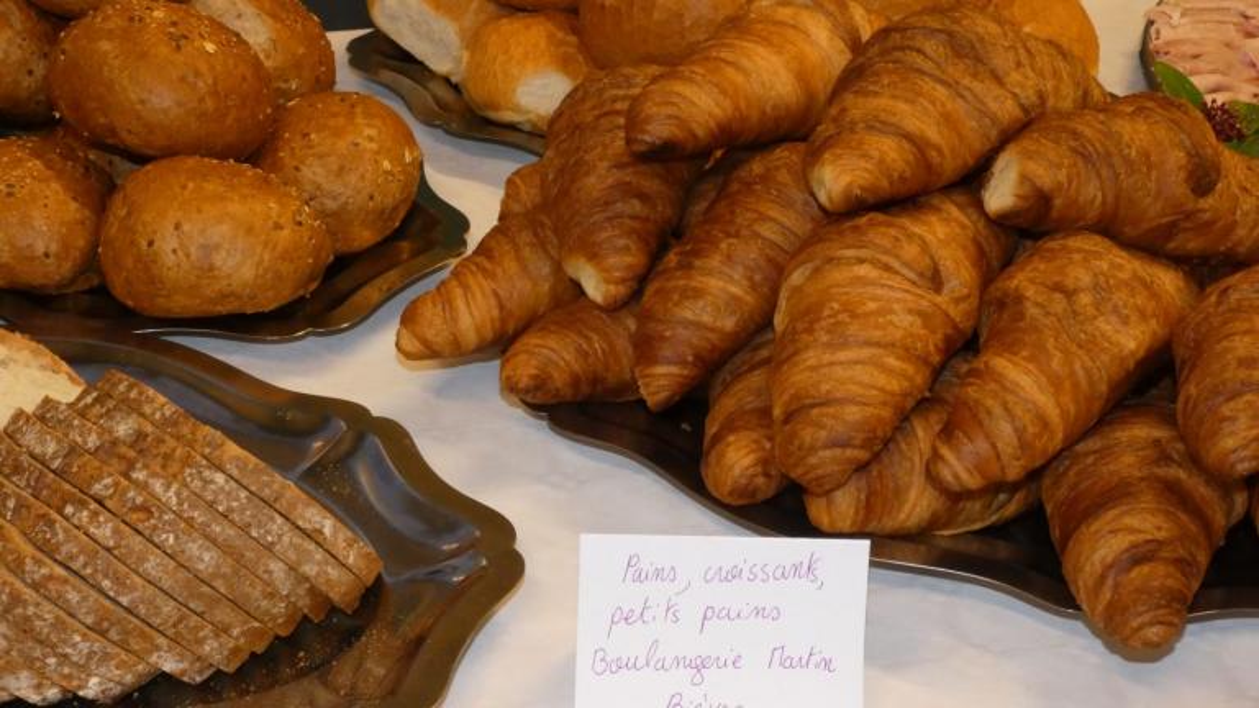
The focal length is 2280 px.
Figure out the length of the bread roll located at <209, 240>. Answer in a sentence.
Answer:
The actual length of the bread roll located at <209, 240> is close to 0.096 meters.
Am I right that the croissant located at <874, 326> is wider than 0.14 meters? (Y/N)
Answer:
N
